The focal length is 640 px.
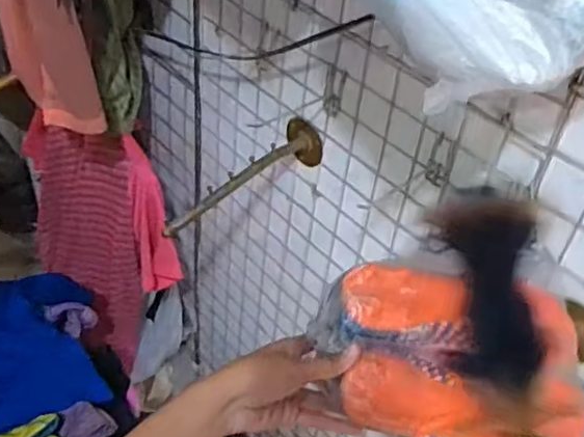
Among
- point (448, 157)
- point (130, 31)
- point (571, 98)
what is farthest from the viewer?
point (130, 31)

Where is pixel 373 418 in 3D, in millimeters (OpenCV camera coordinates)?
(65, 161, 520)

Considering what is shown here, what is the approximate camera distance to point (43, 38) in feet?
2.792

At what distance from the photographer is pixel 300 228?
1.031 metres

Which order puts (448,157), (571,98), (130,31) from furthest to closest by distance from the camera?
(130,31) > (448,157) > (571,98)

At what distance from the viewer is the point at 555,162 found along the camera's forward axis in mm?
632

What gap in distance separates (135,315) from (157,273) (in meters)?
0.161

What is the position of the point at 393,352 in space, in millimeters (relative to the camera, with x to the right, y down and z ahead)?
(85, 113, 549)

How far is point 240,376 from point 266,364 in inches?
0.87

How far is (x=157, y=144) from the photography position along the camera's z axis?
1.309m

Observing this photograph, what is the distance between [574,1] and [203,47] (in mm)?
683

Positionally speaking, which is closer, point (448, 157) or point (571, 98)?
point (571, 98)

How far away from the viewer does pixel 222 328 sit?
4.666 feet

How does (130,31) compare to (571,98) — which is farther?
(130,31)

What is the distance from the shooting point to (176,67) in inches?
44.41

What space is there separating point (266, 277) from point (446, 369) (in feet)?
2.138

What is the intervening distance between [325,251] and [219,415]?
0.539m

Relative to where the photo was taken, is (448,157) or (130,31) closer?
(448,157)

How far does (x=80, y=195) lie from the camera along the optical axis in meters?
1.284

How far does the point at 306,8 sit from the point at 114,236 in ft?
1.980

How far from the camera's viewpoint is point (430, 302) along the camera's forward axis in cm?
59.4

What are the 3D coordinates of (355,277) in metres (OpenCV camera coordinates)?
(0.054, 0.051, 0.553)

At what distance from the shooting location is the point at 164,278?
3.958ft
